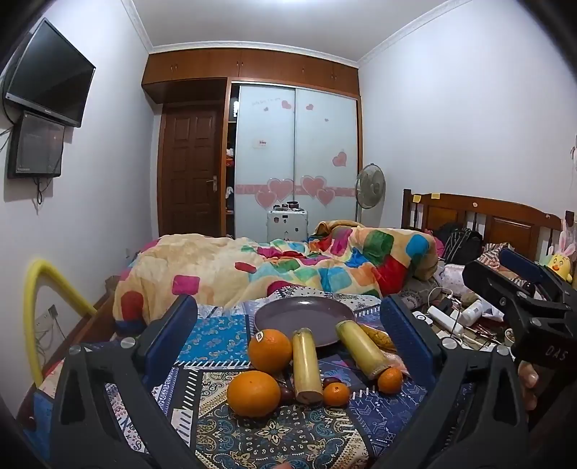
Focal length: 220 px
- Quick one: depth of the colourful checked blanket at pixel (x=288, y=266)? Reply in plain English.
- The camera depth at the colourful checked blanket at pixel (x=288, y=266) is 86 cm.
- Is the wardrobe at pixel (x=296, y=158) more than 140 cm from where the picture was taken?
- yep
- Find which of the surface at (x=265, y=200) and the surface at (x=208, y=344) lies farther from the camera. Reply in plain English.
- Of the pair the surface at (x=265, y=200) and the surface at (x=208, y=344), the one farther out is the surface at (x=265, y=200).
